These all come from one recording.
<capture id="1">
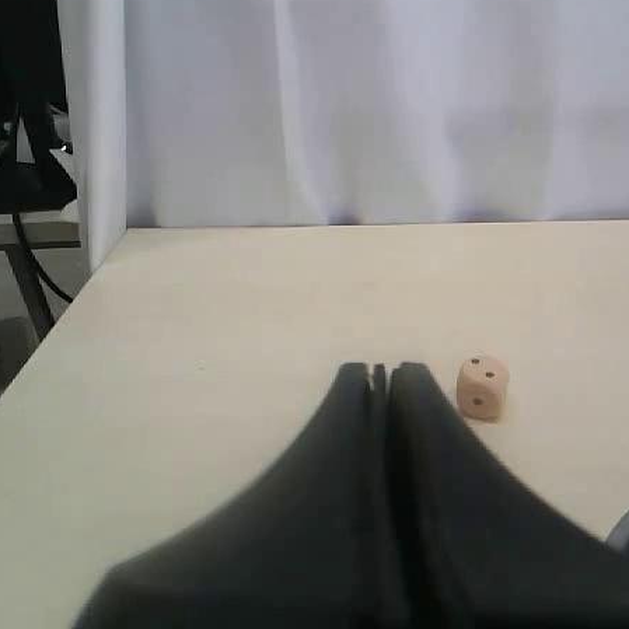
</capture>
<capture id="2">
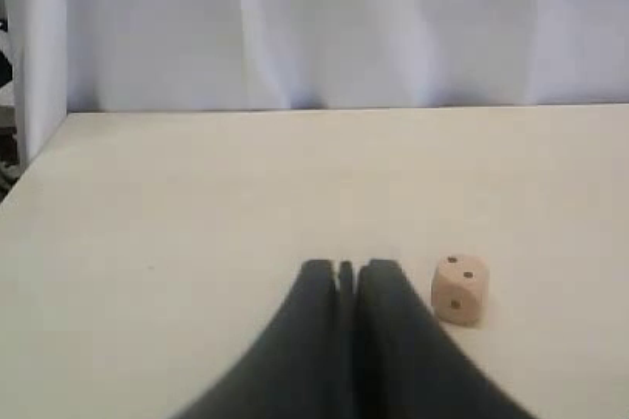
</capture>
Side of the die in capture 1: right.
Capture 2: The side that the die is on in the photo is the right.
